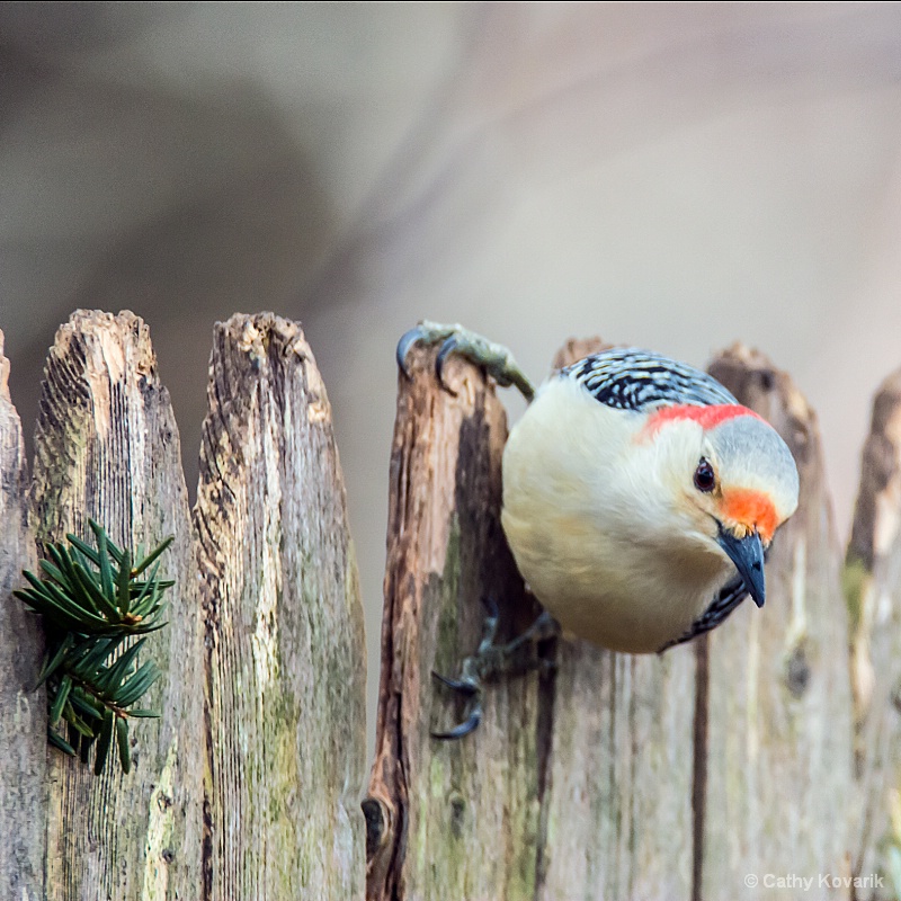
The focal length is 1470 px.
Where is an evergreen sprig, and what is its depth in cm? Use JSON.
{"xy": [97, 641], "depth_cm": 35.7}
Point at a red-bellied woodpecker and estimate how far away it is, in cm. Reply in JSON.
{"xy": [634, 494], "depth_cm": 44.3}
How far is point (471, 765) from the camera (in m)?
0.467
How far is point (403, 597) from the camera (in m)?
0.462
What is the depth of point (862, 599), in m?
0.537
